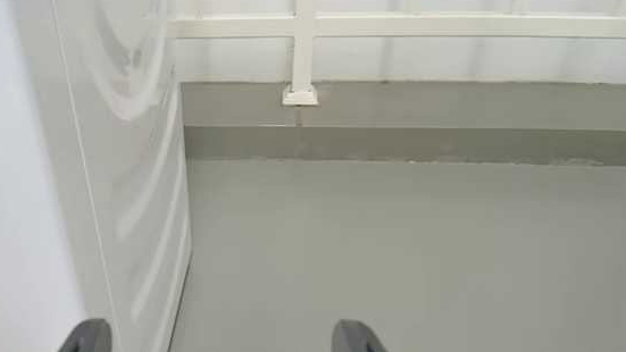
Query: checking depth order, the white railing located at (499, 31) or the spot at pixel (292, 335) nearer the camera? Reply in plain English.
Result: The spot at pixel (292, 335), by the look of it.
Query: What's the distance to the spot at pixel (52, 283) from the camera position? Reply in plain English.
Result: 35.3 cm from the camera.
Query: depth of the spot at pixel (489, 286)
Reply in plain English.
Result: The camera is 87.3 cm from the spot at pixel (489, 286).
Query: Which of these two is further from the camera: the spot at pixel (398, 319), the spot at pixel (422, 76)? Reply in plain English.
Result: The spot at pixel (422, 76), I'd say.
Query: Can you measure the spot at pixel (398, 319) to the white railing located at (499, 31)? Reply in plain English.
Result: My estimate is 73.4 cm.
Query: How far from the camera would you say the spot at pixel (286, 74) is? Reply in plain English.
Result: Estimated at 137.1 cm.
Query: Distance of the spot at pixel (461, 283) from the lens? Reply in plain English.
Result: Around 87.6 cm.
